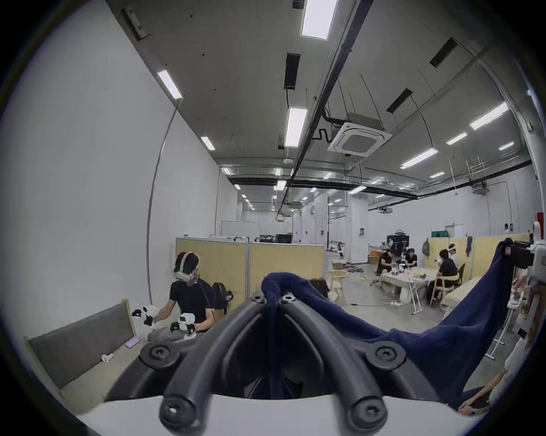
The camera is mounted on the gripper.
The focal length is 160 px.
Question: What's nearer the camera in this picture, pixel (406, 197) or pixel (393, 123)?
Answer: Pixel (393, 123).

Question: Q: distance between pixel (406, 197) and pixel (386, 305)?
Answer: About 7.31 metres.

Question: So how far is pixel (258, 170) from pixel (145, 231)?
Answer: About 6.17 metres.

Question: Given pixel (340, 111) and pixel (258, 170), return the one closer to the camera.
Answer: Pixel (340, 111).

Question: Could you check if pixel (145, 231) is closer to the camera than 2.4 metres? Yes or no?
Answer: Yes.

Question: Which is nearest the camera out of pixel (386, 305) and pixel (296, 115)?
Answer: Pixel (296, 115).

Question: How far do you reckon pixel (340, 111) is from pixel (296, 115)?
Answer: About 2.98 metres.

